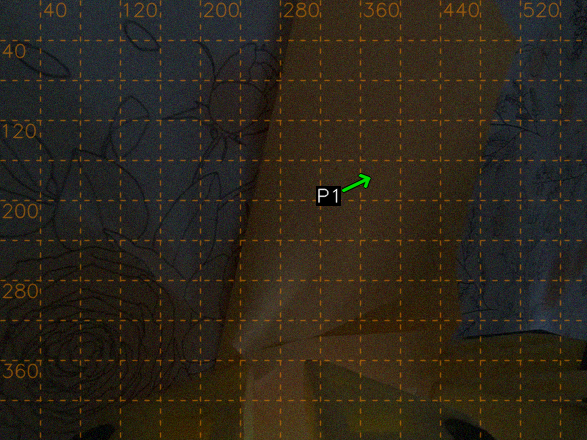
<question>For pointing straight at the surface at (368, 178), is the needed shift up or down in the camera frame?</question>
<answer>Up</answer>
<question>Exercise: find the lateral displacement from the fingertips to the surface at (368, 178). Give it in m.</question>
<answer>Right: 0.024 meters</answer>
